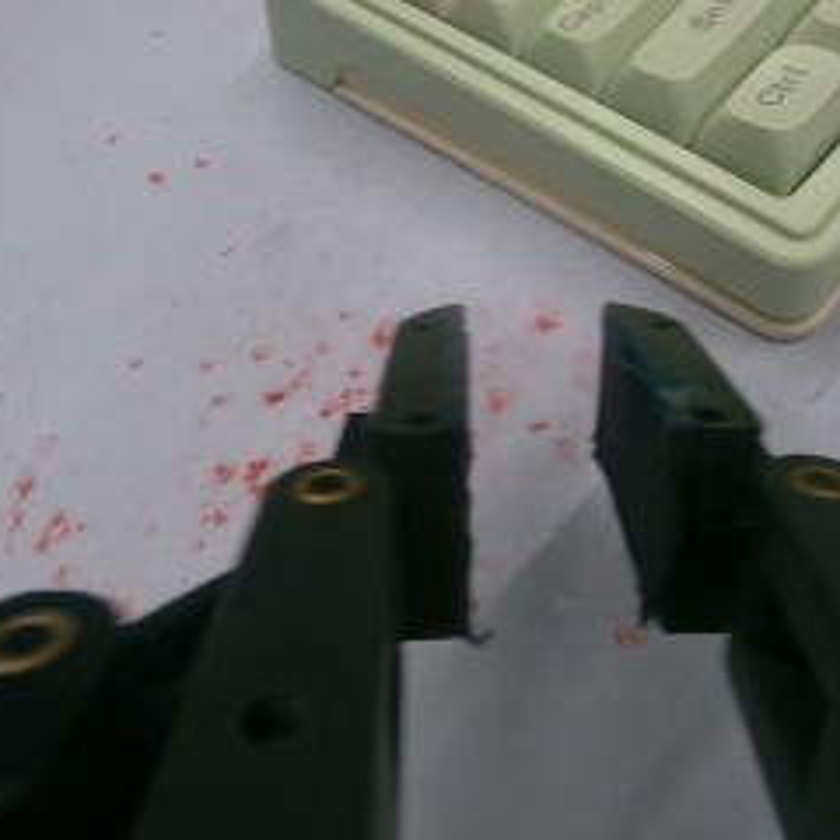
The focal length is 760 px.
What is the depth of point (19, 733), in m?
0.054
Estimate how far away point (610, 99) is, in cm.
12.9
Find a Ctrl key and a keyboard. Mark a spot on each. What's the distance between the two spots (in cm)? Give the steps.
Ctrl key: pixel (796, 106), depth ≈ 11.4 cm
Keyboard: pixel (733, 131), depth ≈ 11.7 cm
Offset in the image plane ≈ 0.9 cm
Depth offset = 11.7 − 11.4 = 0.3 cm
Distance = √(offset in the image plane² + depth offset²) = √(0.9² + 0.3²) = 0.9 cm
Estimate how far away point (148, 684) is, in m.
0.069
